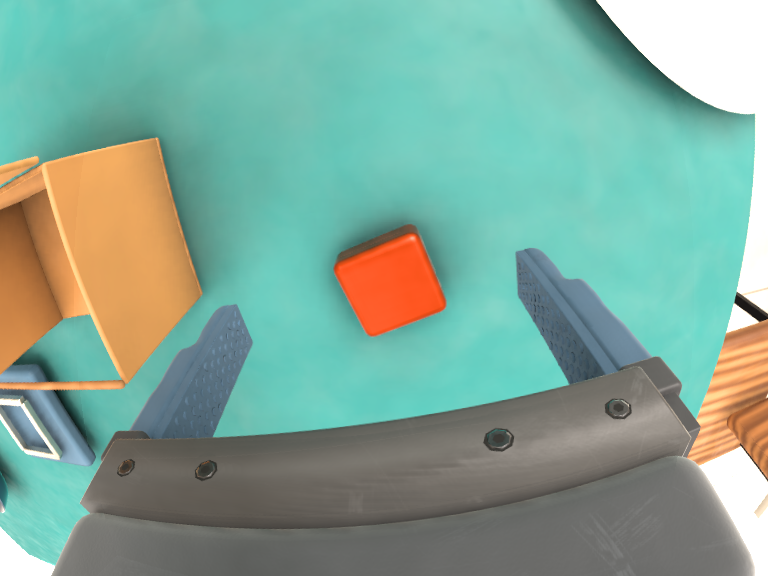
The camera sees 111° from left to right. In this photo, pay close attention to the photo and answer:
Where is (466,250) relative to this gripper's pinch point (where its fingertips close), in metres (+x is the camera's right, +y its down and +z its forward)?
(0.049, -0.026, 0.066)

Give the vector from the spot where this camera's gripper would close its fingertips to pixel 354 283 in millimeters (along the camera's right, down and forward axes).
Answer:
(-12, -7, 48)

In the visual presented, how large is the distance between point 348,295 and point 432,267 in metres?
0.05

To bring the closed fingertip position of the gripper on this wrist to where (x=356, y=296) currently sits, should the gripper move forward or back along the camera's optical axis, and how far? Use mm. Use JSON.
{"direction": "forward", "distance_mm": 51}

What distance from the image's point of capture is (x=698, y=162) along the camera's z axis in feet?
0.62

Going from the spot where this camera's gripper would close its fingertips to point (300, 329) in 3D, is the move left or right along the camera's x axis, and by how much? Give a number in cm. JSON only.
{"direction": "left", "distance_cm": 4.8}

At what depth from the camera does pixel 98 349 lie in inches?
9.84

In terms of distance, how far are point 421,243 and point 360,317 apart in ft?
0.17

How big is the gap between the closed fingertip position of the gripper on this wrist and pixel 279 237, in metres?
0.09

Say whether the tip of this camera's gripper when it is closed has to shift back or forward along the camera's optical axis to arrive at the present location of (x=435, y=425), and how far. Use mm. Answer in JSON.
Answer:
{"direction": "back", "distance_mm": 91}

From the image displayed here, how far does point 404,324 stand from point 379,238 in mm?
48

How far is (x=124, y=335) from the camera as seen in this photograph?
0.15m

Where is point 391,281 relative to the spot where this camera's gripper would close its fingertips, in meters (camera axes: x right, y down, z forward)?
(0.007, -0.008, 0.047)

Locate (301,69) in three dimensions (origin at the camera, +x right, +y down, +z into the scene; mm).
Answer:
(-42, -111, 177)

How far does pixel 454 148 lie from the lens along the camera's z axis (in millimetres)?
195

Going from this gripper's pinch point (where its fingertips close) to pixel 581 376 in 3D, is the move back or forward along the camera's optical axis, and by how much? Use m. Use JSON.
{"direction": "back", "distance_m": 0.061}

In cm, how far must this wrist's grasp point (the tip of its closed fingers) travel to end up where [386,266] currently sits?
4.7

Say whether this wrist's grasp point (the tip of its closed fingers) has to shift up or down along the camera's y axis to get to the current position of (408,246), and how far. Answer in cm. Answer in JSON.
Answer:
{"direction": "up", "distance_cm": 2.5}

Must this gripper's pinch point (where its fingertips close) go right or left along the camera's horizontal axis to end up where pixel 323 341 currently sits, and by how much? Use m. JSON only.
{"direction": "left", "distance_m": 0.035}

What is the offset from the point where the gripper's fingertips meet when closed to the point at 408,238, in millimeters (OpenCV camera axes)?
(15, -29, 39)
